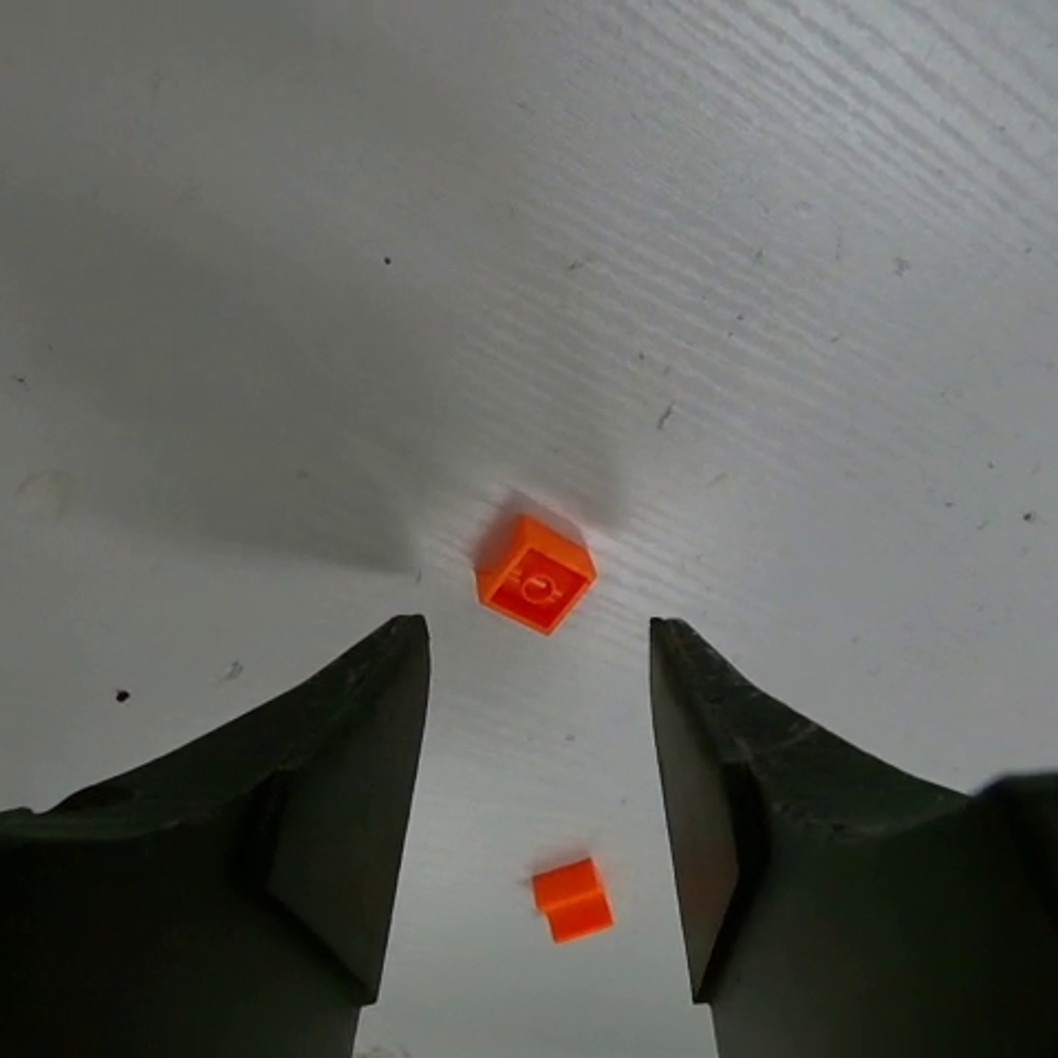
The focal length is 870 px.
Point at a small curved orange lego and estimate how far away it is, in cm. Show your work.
Location: (571, 898)
Edges: (543, 911), (604, 890)
Size in the image = √((604 − 543)² + (911 − 890)²) = 65 px
Physical size ≈ 1.5 cm
Distance = focal length × physical size ÷ size in the image = 870 × 1.5 ÷ 65 = 20.1 cm
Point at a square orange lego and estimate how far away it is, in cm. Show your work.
Location: (543, 571)
Edges: (507, 613), (566, 535)
Size in the image = √((566 − 507)² + (613 − 535)²) = 98 px
Physical size ≈ 1.8 cm
Distance = focal length × physical size ÷ size in the image = 870 × 1.8 ÷ 98 = 16.0 cm
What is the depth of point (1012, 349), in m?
0.157
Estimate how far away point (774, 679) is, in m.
0.189
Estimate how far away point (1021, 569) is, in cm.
18.5
